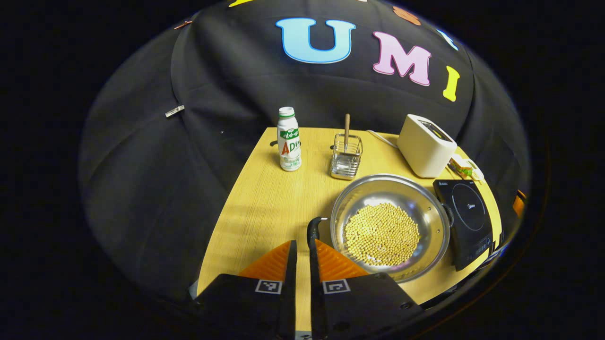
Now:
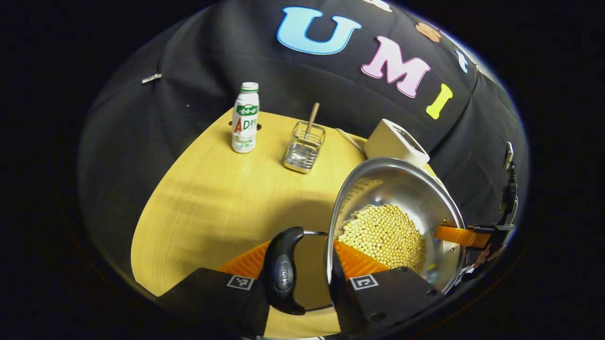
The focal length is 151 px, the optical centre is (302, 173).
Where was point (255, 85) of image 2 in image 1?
[291, 110]
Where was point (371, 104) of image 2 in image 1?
[393, 100]
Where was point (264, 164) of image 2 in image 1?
[313, 178]
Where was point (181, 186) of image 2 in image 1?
[245, 210]
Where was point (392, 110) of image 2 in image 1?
[414, 101]
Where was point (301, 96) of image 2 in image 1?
[328, 105]
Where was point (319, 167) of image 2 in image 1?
[361, 171]
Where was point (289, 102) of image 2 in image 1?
[319, 113]
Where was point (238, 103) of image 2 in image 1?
[281, 128]
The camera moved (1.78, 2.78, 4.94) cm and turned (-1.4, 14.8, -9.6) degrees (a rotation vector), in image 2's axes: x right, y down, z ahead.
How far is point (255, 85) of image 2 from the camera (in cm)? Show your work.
Match in image 1: (291, 110)
Lens distortion: too large to triangulate
Depth by eye ≈ 26.3 cm
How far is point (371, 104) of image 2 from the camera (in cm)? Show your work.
Match in image 1: (393, 100)
Lens distortion: too large to triangulate
Depth by eye ≈ 61.1 cm
